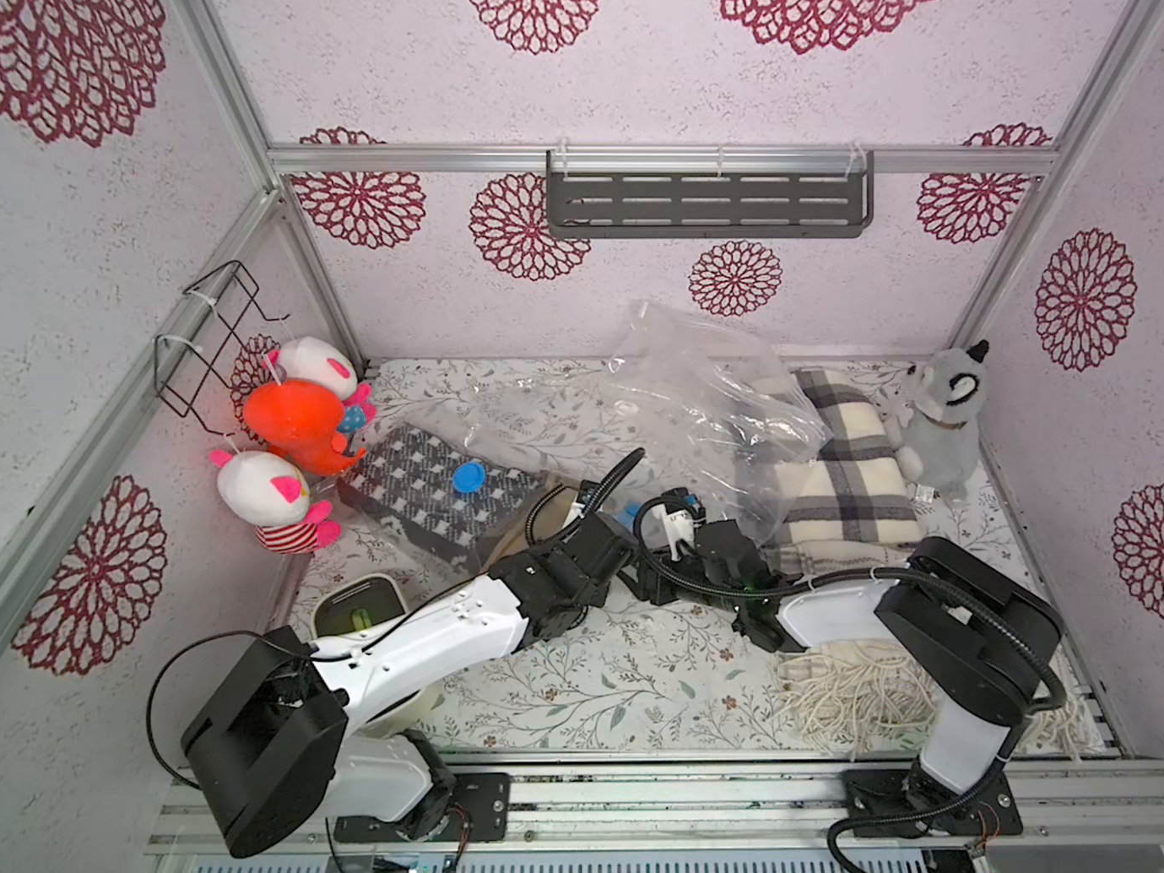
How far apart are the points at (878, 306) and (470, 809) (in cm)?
104.5
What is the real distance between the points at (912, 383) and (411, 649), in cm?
82.6
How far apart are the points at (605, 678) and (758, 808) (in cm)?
24.3
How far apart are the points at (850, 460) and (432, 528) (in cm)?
67.5
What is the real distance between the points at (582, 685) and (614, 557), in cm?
29.3
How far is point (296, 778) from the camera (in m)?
0.414
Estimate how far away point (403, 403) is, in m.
1.170
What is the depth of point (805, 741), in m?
0.799
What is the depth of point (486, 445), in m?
1.105
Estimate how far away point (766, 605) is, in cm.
70.6
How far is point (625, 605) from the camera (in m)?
0.923
